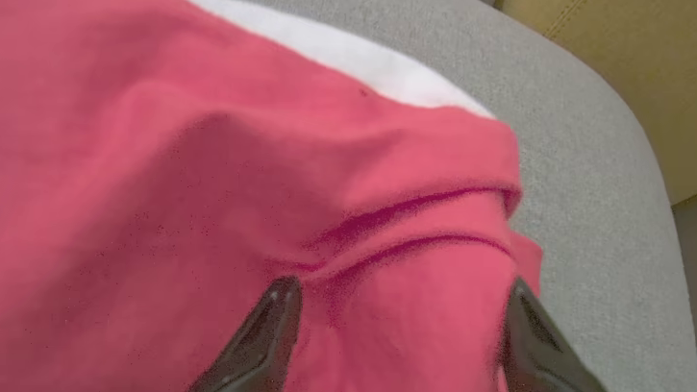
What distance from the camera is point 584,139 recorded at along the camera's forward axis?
28.7 cm

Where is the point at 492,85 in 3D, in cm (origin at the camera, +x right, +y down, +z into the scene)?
(8.3, -6.3, 27.3)

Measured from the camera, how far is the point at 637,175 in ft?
0.991

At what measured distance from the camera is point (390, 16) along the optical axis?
0.270 metres

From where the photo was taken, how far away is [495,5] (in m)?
0.454

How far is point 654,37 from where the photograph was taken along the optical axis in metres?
0.354

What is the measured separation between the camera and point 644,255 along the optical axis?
26.1 centimetres

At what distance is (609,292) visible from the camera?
0.229 meters

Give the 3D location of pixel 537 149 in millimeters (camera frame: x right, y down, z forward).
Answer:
(104, -26, 256)

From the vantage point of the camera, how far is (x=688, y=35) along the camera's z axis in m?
0.345

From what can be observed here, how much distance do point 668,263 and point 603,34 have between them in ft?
0.632

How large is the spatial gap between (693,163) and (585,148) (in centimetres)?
25.1

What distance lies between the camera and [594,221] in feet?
0.817

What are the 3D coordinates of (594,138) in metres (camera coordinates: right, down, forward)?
(0.157, -0.037, 0.295)
